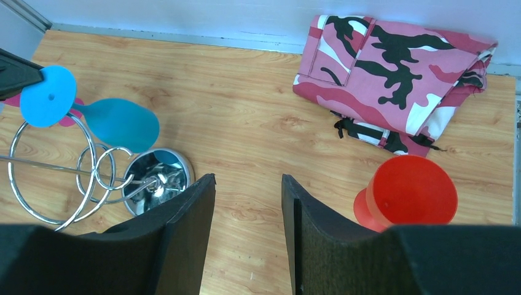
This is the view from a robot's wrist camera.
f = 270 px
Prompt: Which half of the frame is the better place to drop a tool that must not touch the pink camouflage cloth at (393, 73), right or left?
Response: left

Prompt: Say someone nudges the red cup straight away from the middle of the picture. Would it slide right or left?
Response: right

